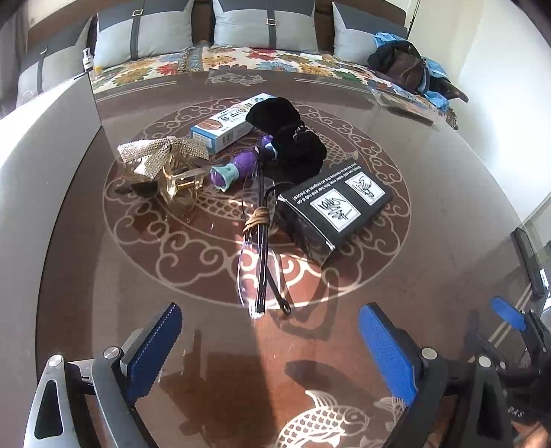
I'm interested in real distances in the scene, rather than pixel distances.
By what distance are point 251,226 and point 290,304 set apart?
63 millimetres

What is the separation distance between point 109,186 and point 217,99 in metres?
0.224

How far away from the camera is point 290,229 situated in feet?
0.588

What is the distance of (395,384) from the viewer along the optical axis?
6.3cm

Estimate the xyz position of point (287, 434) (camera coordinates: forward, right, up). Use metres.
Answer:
(0.100, 0.009, -0.133)

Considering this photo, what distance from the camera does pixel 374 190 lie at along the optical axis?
0.191 m

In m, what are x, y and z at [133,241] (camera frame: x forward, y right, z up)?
(0.165, -0.118, -0.013)

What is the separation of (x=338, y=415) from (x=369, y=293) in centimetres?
9.9

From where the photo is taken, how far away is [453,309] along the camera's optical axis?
168 mm

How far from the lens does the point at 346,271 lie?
0.178 metres

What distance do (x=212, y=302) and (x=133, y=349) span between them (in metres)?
0.083

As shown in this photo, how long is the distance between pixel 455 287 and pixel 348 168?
174mm

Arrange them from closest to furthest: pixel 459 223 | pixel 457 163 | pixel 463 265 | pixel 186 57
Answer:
pixel 463 265, pixel 459 223, pixel 457 163, pixel 186 57

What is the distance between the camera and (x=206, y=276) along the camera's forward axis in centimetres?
15.9

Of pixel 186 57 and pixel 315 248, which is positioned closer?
pixel 315 248

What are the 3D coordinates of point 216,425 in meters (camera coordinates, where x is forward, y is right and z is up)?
(0.098, -0.036, -0.125)

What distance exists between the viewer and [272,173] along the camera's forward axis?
23.3 cm

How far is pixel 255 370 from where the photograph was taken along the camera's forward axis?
4.93 inches

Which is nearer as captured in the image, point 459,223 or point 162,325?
point 162,325

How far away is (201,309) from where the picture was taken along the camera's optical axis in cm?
14.4

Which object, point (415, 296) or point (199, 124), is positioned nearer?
point (415, 296)

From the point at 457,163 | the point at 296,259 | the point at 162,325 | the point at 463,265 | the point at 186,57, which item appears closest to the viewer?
the point at 162,325

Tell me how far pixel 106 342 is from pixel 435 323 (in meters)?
0.275
